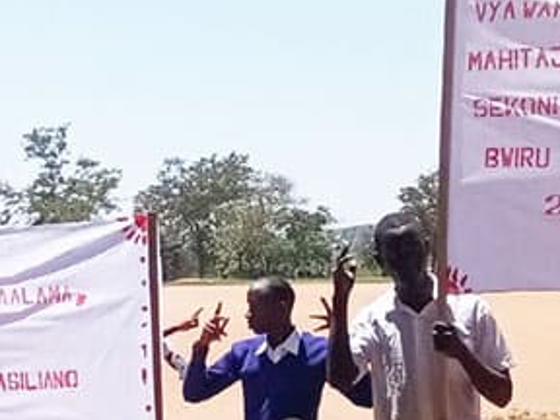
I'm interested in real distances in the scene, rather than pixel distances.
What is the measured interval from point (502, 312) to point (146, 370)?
26.1 meters

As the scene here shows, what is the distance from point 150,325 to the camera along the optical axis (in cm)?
500

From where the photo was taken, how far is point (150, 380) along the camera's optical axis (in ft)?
16.2

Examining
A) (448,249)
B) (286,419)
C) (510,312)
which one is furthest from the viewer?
(510,312)

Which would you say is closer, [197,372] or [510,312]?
[197,372]

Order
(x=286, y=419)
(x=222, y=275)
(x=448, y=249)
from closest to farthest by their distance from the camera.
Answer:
1. (x=448, y=249)
2. (x=286, y=419)
3. (x=222, y=275)

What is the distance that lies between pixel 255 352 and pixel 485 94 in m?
2.19

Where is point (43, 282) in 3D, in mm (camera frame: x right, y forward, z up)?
(-857, 5050, -265)

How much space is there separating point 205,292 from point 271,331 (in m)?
34.9

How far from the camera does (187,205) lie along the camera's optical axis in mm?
74657

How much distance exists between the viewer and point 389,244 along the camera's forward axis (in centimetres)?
470

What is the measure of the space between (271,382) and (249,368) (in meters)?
0.15

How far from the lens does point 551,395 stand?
1842 cm

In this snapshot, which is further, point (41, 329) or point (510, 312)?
point (510, 312)

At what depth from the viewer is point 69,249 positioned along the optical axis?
16.6 feet

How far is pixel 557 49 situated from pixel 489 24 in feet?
0.78

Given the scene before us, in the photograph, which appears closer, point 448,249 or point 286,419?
point 448,249

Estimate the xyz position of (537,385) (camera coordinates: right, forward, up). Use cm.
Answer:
(355, 1937, -243)

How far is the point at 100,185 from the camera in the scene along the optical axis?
66823 mm

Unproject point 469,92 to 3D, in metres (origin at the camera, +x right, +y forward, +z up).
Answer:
(0.60, 4.45, 0.37)

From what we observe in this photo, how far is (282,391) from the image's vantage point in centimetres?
606

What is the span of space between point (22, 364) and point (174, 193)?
70931 millimetres

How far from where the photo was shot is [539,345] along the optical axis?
79.0ft
